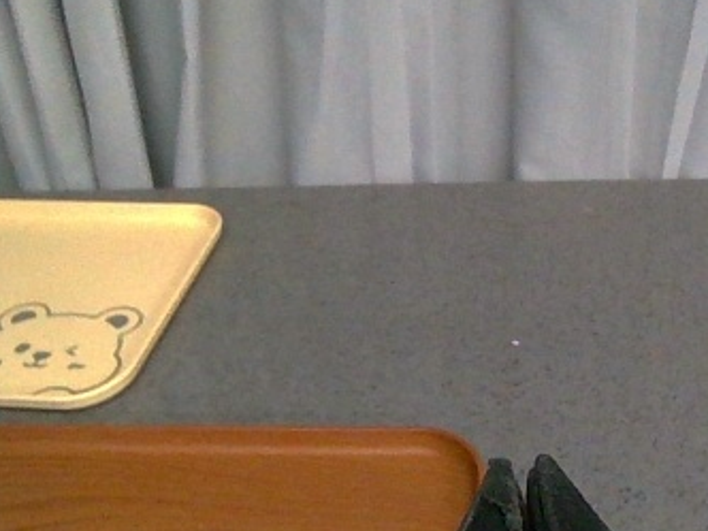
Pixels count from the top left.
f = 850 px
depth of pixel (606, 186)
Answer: about 68.2 cm
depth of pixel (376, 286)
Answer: about 58.0 cm
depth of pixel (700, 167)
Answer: about 66.0 cm
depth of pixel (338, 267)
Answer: about 60.6 cm
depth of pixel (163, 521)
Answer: about 41.7 cm
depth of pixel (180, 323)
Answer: about 56.2 cm
